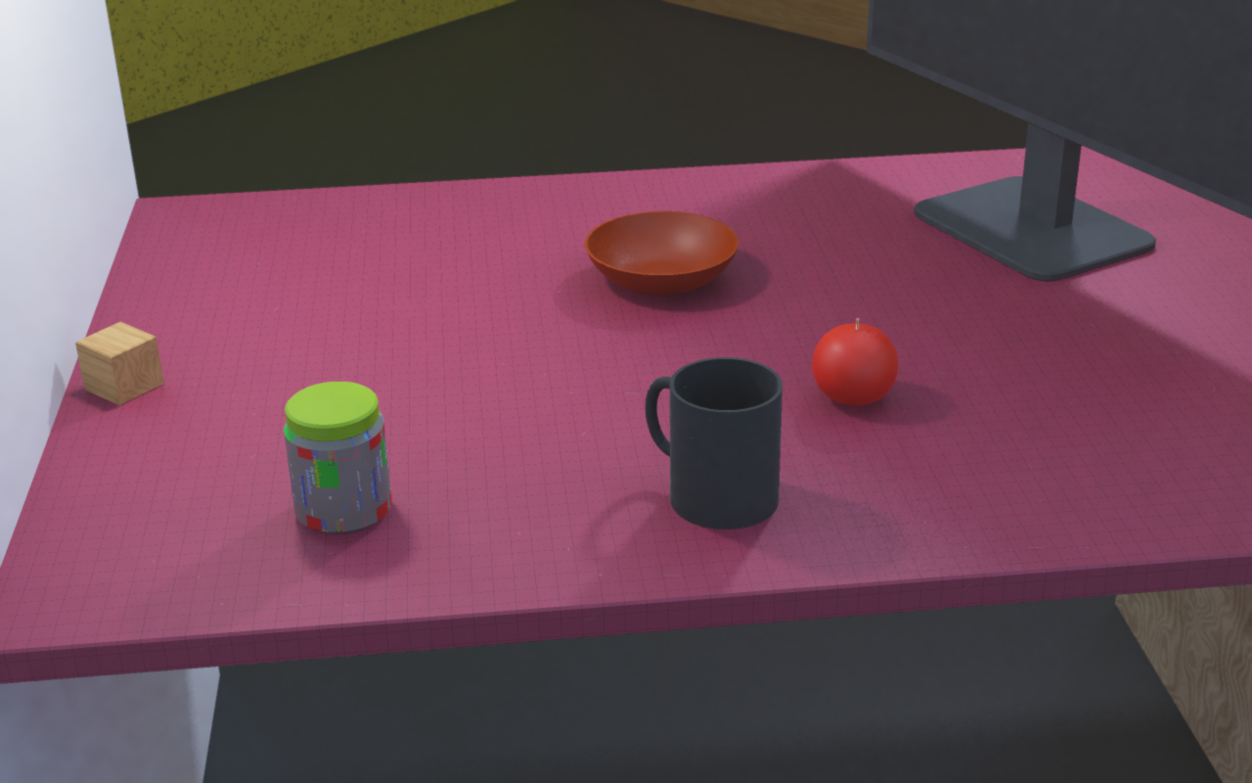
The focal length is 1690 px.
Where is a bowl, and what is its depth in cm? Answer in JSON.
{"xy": [661, 251], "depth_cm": 176.1}
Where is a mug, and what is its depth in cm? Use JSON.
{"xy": [721, 443], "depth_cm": 129.0}
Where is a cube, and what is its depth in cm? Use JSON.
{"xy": [119, 363], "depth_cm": 150.0}
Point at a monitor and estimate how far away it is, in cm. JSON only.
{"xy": [1091, 94], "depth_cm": 167.9}
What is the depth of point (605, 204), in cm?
189.5
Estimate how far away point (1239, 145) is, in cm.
153.3
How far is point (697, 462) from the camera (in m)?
1.30
